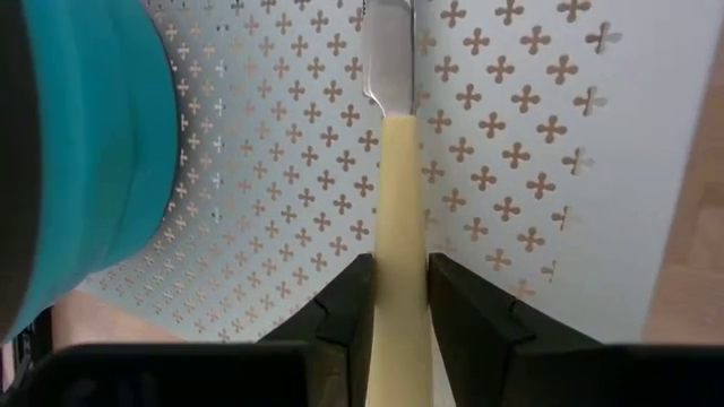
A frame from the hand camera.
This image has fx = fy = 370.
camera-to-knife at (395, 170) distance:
4.0 in
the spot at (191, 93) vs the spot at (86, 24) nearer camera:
the spot at (86, 24)
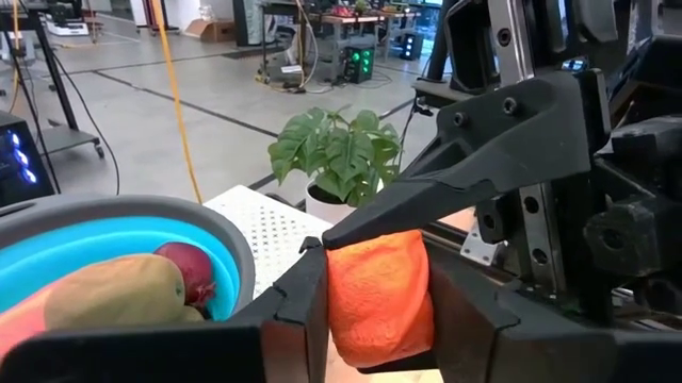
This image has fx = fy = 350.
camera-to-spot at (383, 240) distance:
3.7 in
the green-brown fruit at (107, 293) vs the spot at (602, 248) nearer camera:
the spot at (602, 248)
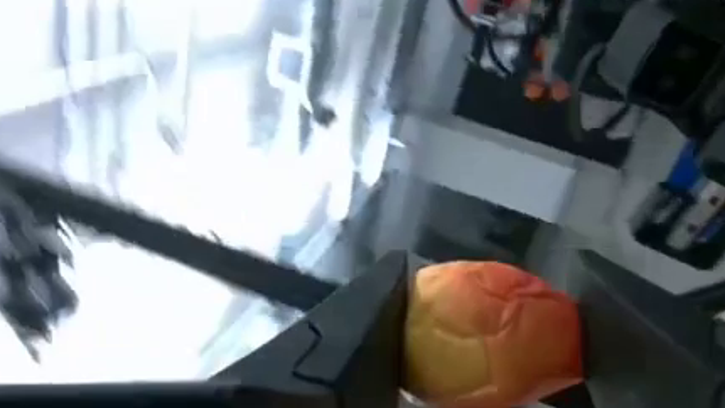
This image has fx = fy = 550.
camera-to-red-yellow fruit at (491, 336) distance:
3.5 in
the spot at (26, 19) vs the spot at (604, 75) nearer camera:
the spot at (604, 75)
